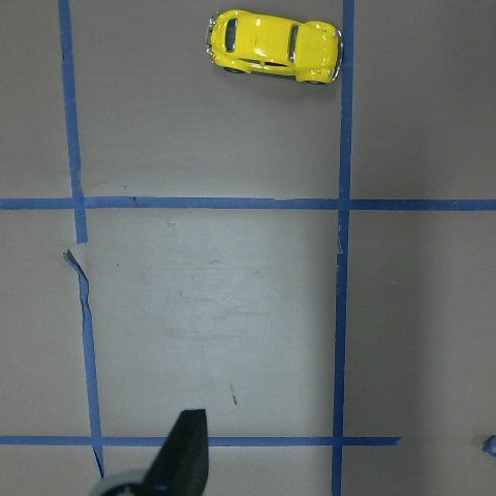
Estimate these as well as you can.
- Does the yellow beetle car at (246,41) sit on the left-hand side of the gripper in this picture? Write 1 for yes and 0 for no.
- 1
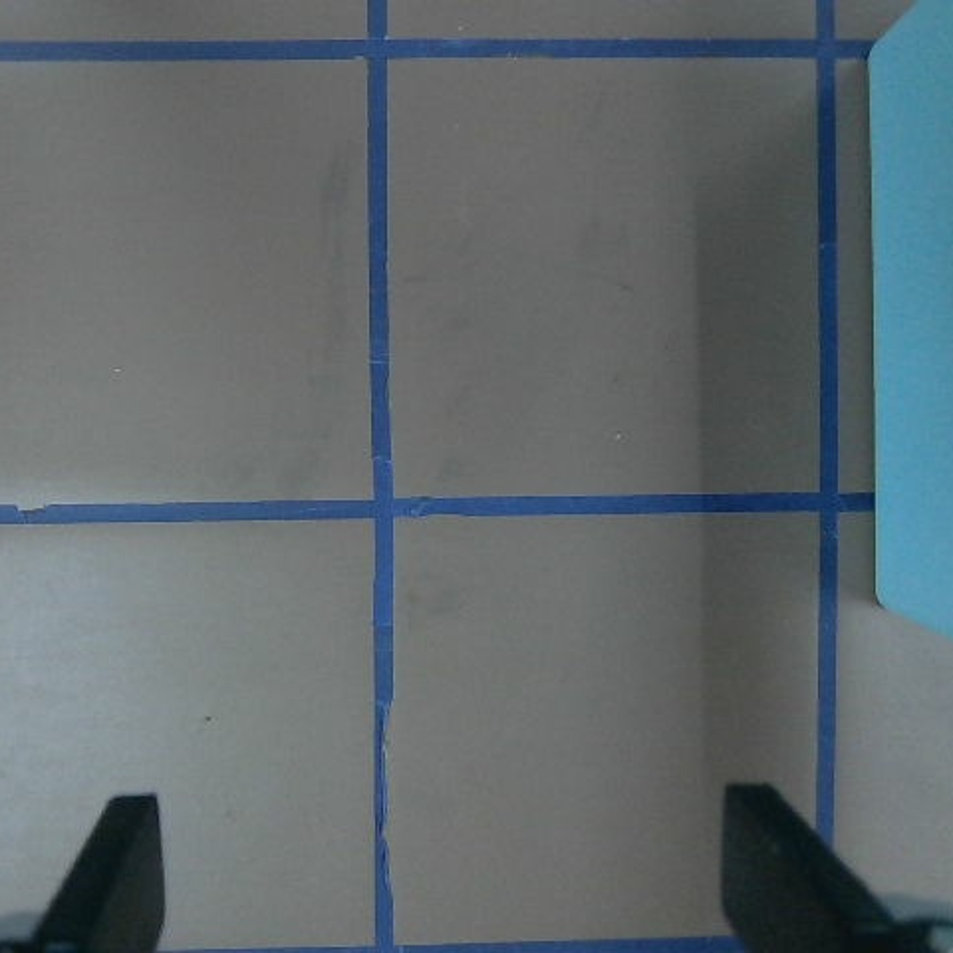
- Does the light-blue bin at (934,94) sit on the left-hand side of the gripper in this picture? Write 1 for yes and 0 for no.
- 0
